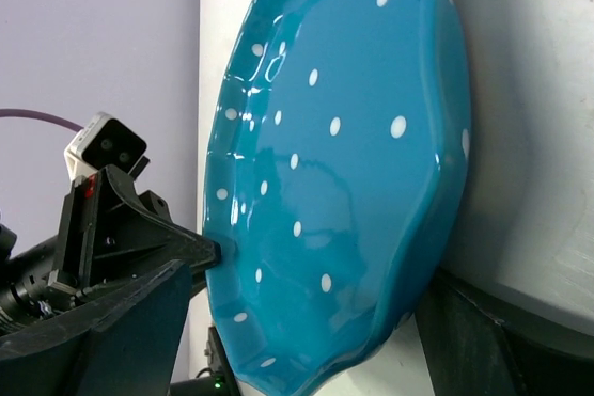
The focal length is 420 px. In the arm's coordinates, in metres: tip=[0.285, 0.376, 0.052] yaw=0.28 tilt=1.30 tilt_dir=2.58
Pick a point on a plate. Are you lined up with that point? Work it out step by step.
Plate: at (334, 170)
Where the gripper would land if lowered vertically: (357, 264)
Error right in the image: about -0.020 m
Error up in the image: about 0.037 m
Image right, in the arm's axes = (cos(yaw), sin(yaw)) = (cos(0.28), sin(0.28)) = (0.961, 0.276)
Image up, in the arm's axes = (-sin(yaw), cos(yaw)) = (-0.276, 0.961)
Move = error right * image right + error up * image up = -0.020 * (0.961, 0.276) + 0.037 * (-0.276, 0.961) = (-0.029, 0.030) m
Target = tip + move = (0.285, 0.376) + (-0.029, 0.030) = (0.256, 0.406) m
Distance to move = sqrt((-0.029)^2 + 0.030^2) = 0.042 m
Lined up (within 0.02 m)? 0.042 >= 0.02, so no
